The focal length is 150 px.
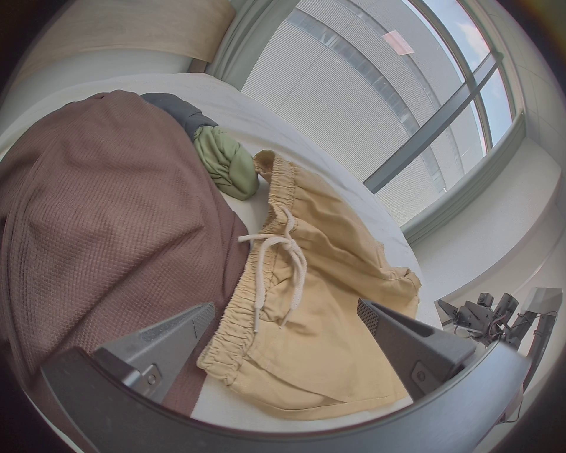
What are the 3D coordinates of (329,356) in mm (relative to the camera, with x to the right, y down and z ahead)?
(52, 143, 133)

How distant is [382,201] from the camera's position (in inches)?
52.99

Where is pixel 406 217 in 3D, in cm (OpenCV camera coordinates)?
(143.3, -10.4, 145.9)

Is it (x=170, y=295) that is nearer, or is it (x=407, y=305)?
(x=170, y=295)

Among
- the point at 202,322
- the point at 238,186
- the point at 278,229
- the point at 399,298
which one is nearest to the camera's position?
the point at 202,322

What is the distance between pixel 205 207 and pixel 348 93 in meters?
1.292

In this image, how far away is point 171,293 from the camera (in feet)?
0.277

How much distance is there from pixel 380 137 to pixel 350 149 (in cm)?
29.4

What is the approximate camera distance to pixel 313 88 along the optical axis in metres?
0.823

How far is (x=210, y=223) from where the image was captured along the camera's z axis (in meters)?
0.128

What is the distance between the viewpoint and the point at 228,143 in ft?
0.635

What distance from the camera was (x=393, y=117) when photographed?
2.960 feet

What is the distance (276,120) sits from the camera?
675 mm

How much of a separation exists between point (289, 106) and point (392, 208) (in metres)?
1.380

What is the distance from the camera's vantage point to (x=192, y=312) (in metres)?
0.069

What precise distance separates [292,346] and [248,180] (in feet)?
0.671

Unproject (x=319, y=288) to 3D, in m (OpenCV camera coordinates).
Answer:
(0.047, 0.078, 0.181)

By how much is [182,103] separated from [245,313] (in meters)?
0.296

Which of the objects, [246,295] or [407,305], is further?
[407,305]

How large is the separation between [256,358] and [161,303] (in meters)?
0.081

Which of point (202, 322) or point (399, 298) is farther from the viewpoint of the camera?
point (399, 298)

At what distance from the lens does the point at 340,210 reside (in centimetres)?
18.0

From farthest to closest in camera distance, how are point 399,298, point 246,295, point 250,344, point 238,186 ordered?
1. point 399,298
2. point 238,186
3. point 246,295
4. point 250,344
